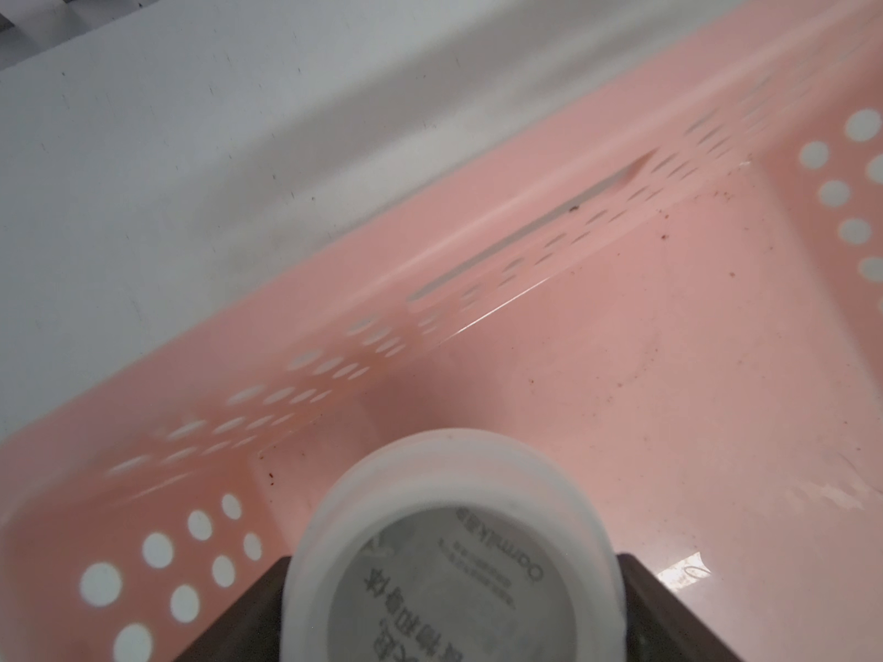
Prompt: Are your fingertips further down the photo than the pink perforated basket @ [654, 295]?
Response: Yes.

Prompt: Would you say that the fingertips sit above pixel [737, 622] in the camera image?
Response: Yes.

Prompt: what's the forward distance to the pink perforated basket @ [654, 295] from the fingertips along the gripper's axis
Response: Approx. 8.4 centimetres.

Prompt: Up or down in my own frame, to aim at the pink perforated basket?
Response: Up.

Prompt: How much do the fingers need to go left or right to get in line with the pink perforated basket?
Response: 9.0 centimetres to the right.

